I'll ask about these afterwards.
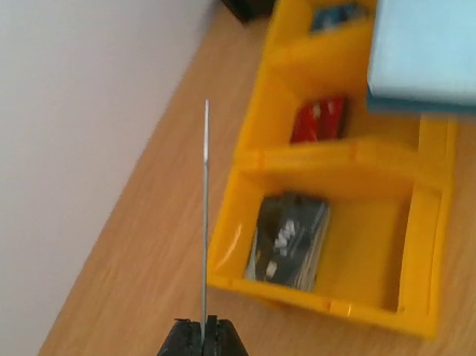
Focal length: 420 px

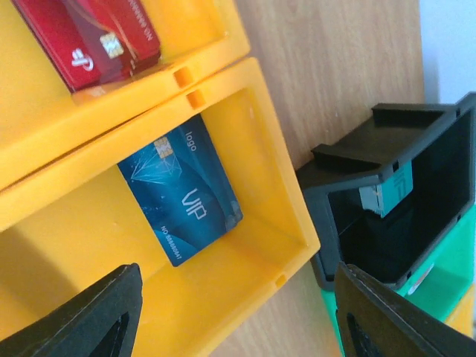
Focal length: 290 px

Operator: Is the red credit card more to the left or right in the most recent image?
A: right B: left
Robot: B
